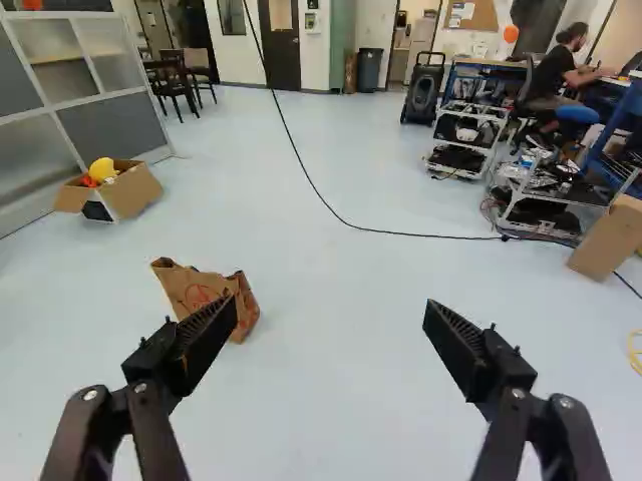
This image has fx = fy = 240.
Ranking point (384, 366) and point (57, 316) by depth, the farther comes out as point (57, 316).
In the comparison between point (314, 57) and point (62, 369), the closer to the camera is point (62, 369).
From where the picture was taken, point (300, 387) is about 950 mm away.
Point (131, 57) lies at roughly 2072 mm from the camera.
